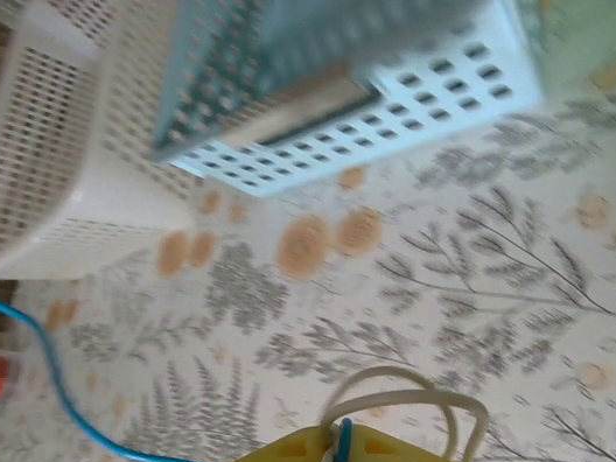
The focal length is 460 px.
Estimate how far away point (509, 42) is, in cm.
17.3
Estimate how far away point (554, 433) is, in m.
0.17
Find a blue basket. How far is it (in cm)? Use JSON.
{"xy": [450, 64], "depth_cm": 18.5}
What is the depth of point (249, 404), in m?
0.28
